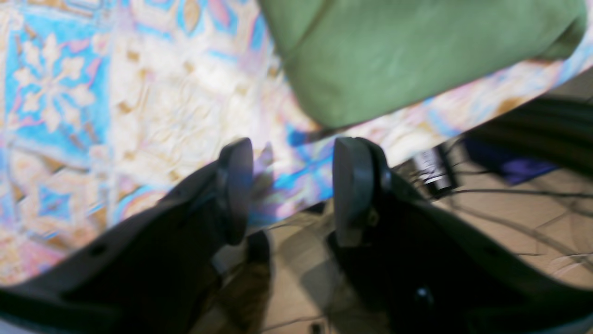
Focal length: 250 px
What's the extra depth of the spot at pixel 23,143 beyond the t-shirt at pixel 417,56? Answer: About 0.047 metres
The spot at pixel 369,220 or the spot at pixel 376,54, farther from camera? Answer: The spot at pixel 376,54
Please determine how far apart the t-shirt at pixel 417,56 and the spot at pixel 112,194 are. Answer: About 0.219 metres
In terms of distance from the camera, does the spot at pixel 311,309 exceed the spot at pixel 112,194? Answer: Yes
